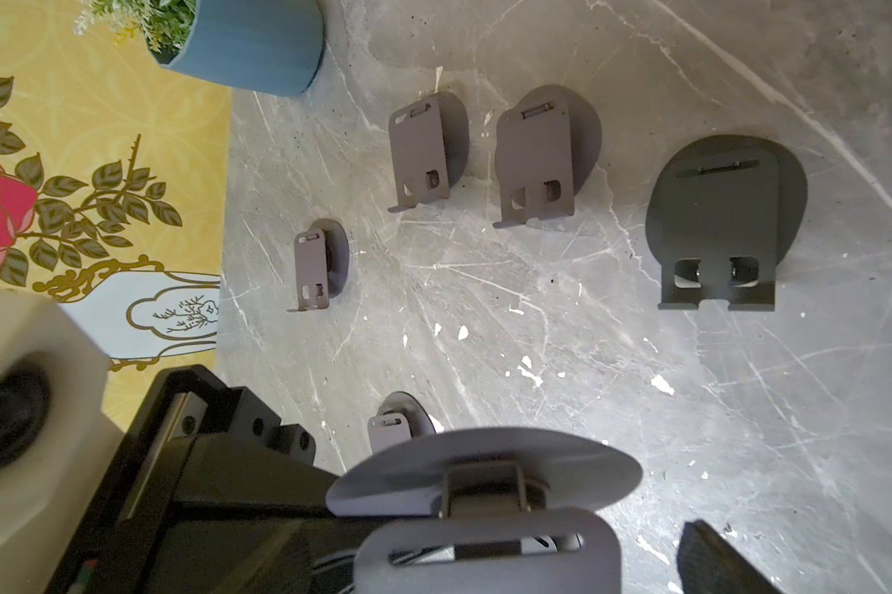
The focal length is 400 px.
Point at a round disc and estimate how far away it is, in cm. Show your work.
Pixel: (334, 233)
Endpoints: (324, 218), (343, 286)
Span in the image = sqrt((343 - 324)**2 + (286 - 218)**2) = 71 px
Physical span ~ 7.6 cm
Depth = focal length * physical span / span in the image = 400 * 7.6 / 71 = 42.8 cm
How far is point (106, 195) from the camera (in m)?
0.533
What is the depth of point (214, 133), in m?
0.602
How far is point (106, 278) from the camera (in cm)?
55.3
